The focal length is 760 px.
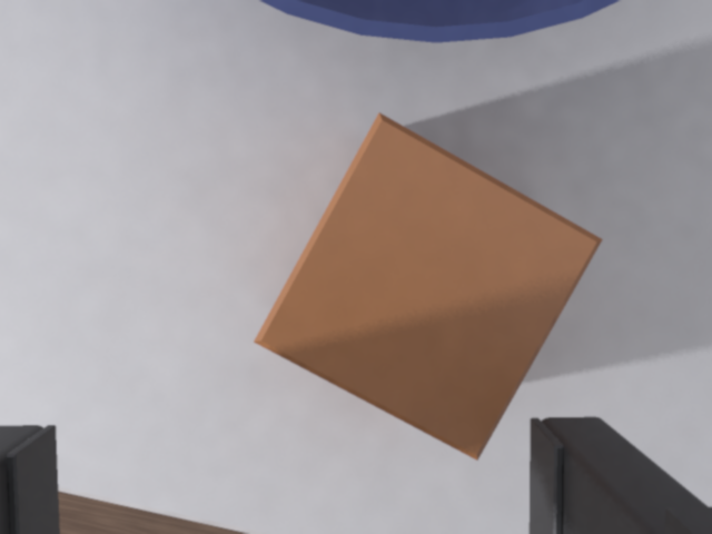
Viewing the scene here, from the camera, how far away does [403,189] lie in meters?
0.144

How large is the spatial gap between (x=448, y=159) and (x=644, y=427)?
10.4 centimetres

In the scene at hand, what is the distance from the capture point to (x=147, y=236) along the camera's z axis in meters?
0.192

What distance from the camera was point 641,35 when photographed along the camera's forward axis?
192 mm

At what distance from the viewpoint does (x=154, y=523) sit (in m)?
0.861

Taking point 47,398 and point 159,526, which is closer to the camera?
point 47,398

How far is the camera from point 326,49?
0.190 m

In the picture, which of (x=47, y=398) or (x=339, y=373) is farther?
(x=47, y=398)

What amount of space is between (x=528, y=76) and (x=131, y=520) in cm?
79.8

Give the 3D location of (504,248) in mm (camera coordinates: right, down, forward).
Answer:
(29, -4, 145)

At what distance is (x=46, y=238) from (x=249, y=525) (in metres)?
0.090

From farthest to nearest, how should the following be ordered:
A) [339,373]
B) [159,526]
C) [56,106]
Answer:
[159,526], [56,106], [339,373]

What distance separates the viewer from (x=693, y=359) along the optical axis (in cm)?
20.0

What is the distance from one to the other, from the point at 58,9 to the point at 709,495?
0.210m

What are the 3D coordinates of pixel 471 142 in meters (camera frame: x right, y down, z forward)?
(0.029, -0.032, 0.193)

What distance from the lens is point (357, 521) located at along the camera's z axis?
0.200 meters

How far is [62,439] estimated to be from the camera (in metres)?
0.196

